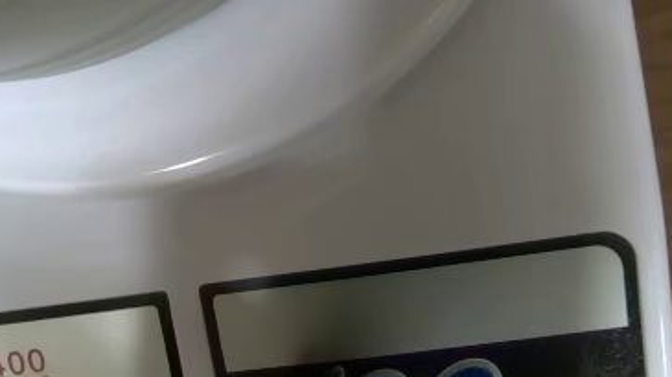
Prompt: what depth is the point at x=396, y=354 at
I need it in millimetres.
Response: 95 mm.

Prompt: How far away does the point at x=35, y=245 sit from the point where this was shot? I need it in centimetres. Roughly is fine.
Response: 10 cm.

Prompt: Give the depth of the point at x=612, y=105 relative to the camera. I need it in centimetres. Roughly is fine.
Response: 9 cm.

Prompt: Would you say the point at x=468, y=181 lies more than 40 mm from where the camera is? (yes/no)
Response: Yes.

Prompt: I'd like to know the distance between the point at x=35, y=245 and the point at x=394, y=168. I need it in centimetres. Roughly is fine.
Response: 6 cm.

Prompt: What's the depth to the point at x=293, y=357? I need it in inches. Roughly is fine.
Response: 4 in.

